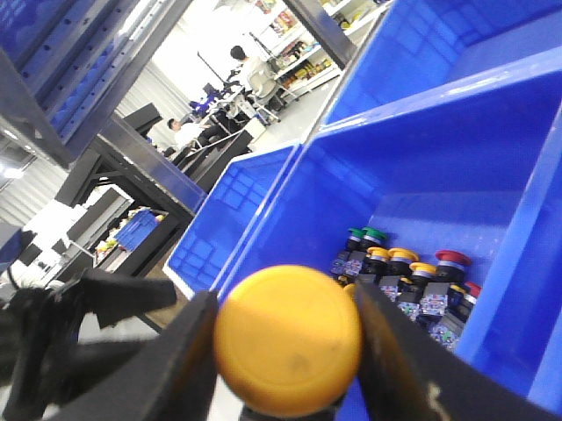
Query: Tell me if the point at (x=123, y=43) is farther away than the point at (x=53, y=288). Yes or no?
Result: yes
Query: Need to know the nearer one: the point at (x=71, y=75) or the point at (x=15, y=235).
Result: the point at (x=15, y=235)
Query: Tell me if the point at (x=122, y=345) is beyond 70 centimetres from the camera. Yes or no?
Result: no
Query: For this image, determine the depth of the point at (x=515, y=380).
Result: approx. 25.2 centimetres
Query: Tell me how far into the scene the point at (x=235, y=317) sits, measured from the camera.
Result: approx. 10.8 centimetres
